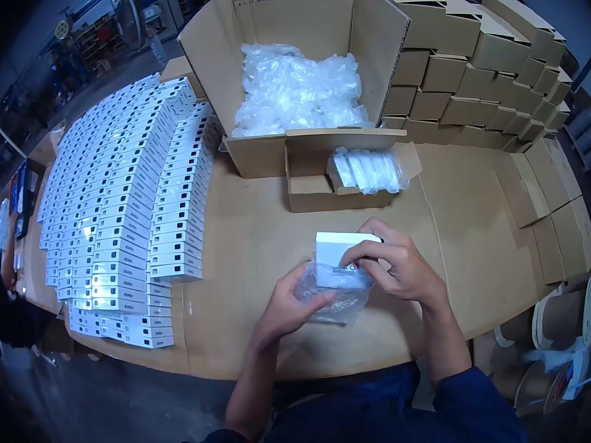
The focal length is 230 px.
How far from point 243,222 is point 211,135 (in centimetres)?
24.4

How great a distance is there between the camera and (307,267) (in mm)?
319

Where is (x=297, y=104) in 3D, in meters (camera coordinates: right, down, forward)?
(0.002, -0.269, 0.477)

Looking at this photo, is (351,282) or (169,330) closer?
(351,282)

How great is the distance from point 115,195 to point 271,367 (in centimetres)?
43.5

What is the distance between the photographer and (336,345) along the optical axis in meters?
0.395

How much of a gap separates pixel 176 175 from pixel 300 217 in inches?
11.64

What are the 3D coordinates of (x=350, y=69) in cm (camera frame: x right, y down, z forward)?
(12.0, -35.3, 43.0)

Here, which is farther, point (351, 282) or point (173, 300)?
point (173, 300)

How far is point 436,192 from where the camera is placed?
498 millimetres

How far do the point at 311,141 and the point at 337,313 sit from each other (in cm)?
34.2

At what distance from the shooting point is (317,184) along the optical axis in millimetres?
508

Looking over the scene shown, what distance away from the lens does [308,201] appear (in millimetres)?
490

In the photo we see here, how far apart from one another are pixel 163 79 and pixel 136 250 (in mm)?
440

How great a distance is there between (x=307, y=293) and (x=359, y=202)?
0.237 metres

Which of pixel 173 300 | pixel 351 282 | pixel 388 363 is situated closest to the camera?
pixel 351 282

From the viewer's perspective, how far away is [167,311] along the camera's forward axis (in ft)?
1.380

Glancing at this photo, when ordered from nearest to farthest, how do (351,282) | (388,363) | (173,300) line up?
(351,282)
(388,363)
(173,300)

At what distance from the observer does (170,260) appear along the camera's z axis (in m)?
0.387

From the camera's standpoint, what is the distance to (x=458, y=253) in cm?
44.4

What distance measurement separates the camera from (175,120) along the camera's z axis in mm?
494

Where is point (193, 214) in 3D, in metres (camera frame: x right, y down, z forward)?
(-0.216, -0.015, 0.449)

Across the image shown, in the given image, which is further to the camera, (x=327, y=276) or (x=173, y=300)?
(x=173, y=300)
